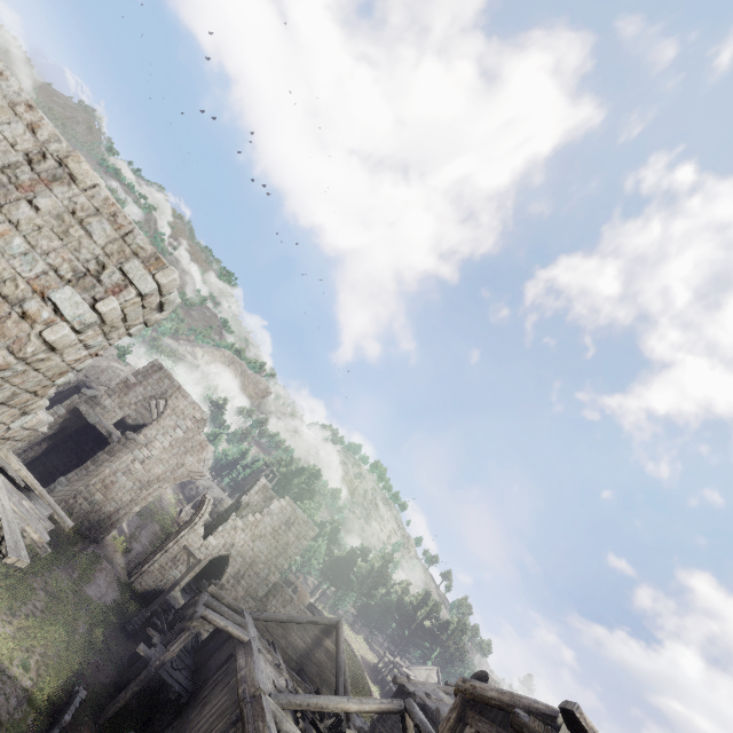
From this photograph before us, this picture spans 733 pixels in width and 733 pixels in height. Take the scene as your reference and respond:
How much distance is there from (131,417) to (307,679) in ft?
79.4

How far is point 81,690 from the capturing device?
45.3 feet

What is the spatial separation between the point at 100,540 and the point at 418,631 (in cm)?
6730

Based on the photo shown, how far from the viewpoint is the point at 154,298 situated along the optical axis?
24.3 ft

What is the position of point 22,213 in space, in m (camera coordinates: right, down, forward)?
(-5.89, -2.62, 6.28)

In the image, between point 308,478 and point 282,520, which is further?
point 308,478

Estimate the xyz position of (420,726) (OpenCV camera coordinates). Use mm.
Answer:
(1872, 12393, 12609)

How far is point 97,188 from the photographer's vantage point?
6.90 meters

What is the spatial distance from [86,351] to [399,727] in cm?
2980

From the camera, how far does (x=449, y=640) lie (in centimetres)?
6900

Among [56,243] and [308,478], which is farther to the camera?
[308,478]

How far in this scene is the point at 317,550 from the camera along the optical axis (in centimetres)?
7169

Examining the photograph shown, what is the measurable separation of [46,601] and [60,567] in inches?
123

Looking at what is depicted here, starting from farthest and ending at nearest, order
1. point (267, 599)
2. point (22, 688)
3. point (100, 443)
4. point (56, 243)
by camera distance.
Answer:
1. point (267, 599)
2. point (100, 443)
3. point (22, 688)
4. point (56, 243)

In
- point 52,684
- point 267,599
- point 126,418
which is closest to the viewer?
point 52,684

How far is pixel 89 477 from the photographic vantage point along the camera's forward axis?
23.5 m

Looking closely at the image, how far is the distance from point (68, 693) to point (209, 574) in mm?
17715

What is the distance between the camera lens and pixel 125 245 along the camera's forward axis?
22.7 ft

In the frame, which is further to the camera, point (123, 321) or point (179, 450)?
point (179, 450)

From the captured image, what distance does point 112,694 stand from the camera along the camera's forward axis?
52.9 feet

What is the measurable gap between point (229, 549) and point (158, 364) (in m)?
15.1

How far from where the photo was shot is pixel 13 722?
38.3 ft

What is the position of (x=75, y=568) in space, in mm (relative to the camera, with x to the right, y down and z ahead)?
(-16341, 11333, 20547)
